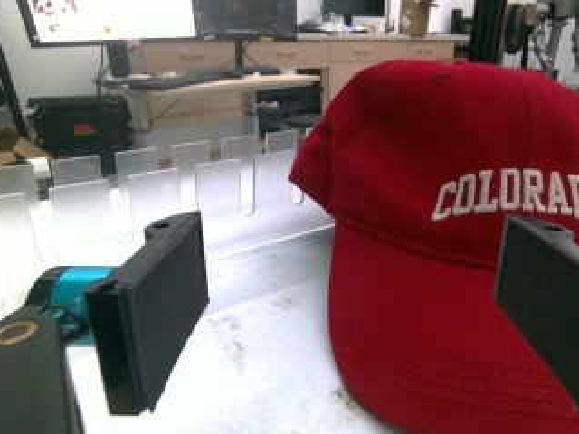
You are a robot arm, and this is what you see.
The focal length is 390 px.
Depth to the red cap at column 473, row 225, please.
about 0.173 metres
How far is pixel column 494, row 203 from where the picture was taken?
about 0.170 metres
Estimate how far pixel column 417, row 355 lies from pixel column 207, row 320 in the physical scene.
about 0.115 metres
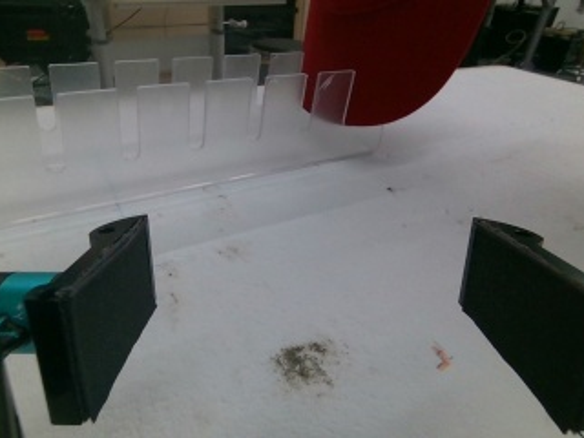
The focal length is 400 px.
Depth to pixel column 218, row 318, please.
about 0.170 metres
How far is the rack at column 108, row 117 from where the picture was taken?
about 0.207 metres
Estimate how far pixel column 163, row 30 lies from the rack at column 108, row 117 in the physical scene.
about 2.476 metres
